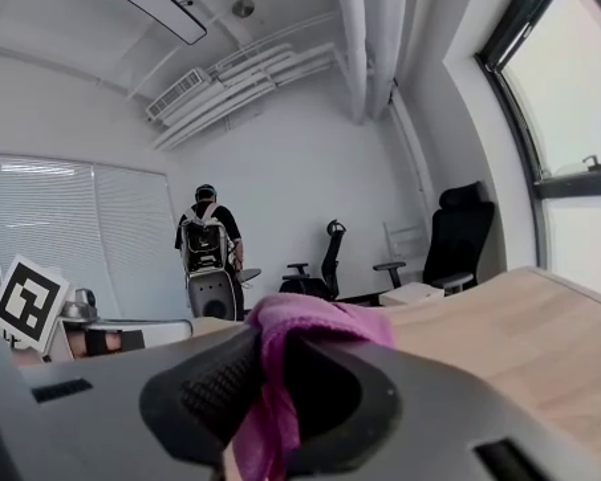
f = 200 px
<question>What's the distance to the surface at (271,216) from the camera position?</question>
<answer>2.38 meters</answer>
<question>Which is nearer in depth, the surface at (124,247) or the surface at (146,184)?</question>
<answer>The surface at (124,247)</answer>
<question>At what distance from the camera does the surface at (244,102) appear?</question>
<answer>2.06 meters</answer>
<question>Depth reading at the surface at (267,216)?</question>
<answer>2.39 meters</answer>
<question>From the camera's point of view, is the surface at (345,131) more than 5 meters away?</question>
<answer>No</answer>
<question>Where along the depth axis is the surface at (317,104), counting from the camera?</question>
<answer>2.09 meters</answer>
